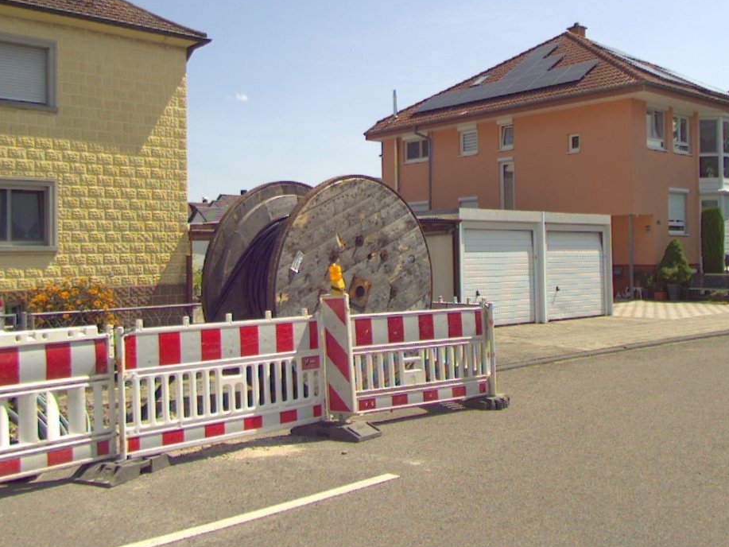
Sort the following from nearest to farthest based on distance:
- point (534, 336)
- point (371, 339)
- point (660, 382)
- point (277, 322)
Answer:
1. point (277, 322)
2. point (371, 339)
3. point (660, 382)
4. point (534, 336)

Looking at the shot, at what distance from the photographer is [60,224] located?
16.3 metres

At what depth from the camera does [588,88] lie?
2710 cm

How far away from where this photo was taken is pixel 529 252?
729 inches

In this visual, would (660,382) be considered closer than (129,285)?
Yes

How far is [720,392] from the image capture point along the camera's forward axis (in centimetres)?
886

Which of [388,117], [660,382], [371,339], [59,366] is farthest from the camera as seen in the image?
[388,117]

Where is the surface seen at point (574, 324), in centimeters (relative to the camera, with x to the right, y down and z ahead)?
(441, 102, 1713)

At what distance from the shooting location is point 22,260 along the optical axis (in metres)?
15.7

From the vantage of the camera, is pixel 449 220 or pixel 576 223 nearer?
pixel 449 220

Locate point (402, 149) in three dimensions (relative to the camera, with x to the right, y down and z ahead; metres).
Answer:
(1.60, -5.27, 34.63)

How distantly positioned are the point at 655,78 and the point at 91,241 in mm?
19428

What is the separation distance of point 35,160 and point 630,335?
12.4 m

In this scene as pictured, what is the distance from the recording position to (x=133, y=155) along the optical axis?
1742cm

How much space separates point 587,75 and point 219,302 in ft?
73.6

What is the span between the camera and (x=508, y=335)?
15.2m

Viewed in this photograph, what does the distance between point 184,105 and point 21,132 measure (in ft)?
13.4

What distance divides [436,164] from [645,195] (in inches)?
342

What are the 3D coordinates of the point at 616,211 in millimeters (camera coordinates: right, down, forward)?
(8973, -2181, 28957)

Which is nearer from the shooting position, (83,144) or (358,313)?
(358,313)

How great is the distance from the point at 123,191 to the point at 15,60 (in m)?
3.48

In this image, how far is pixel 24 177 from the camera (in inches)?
617

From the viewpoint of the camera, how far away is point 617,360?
12.0 metres
